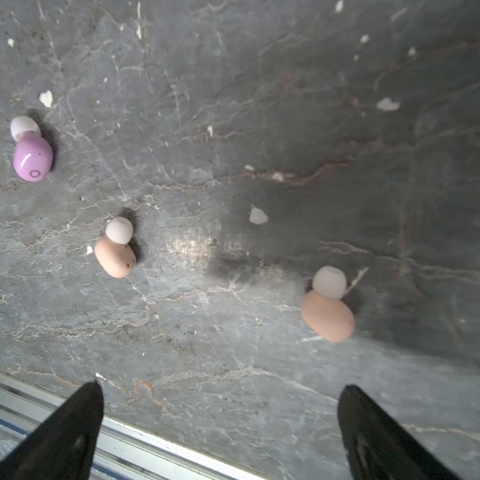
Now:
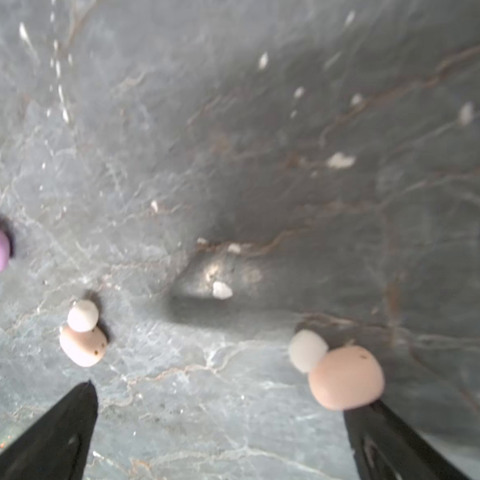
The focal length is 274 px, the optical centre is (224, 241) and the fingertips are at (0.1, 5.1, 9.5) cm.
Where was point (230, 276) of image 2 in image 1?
[268, 203]
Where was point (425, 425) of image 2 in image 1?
[412, 345]
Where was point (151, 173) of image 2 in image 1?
[214, 98]
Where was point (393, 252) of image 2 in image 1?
[416, 190]
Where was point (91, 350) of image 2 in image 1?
[123, 262]
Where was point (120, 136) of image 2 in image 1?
[190, 59]
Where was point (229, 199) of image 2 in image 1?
[282, 130]
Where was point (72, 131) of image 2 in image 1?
[143, 49]
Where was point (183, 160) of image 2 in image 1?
[247, 89]
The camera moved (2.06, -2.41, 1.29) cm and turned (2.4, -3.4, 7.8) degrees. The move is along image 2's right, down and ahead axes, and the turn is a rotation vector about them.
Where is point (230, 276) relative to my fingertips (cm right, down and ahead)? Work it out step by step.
In image 1: (268, 203)
Lens distortion: small
With the camera's turn undone = (268, 203) rotated by (-2.4, 3.4, -7.8) degrees = (280, 208)
Shift in y = 208 - 276 = -68 px
Pixels from centre = 208 - 241 = -33 px
Depth = (focal length * move down - pixels from centre * move ahead) / shift = (274 * (-2.41) - (-33) * 1.29) / (-68) = (-660.34 - (-42.57)) / (-68) = -617.77 / (-68) = 9.1 cm
Right of the camera = (x - centre x) * depth / focal length = (230 - 224) * 9.1 / 274 = 0.2 cm
Down from the camera = (y - centre y) * depth / focal length = (276 - 241) * 9.1 / 274 = 1.2 cm
From the fingertips = (right, down, depth) - fingertips = (0.2, 1.2, 9.1) - (0.1, 5.1, 9.5) = (0.1, -3.9, -0.4) cm
If I closed now, would that point be between the fingertips? no
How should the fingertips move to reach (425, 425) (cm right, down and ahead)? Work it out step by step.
In image 1: (412, 345)
Lens distortion: small
With the camera's turn undone = (412, 345) rotated by (-2.4, 3.4, -7.8) degrees = (454, 334)
Shift in y = 334 - 425 = -91 px
Pixels from centre = 334 - 241 = 93 px
Depth = (focal length * move down - pixels from centre * move ahead) / shift = (274 * (-2.41) - 93 * 1.29) / (-91) = (-660.34 - 119.97) / (-91) = -780.31 / (-91) = 8.6 cm
Right of the camera ≈ 6.3 cm
Down from the camera ≈ 5.4 cm
From the fingertips = (right, down, depth) - fingertips = (6.3, 5.4, 8.6) - (0.1, 5.1, 9.5) = (6.2, 0.3, -0.9) cm
If I closed now, would that point be between the fingertips? no
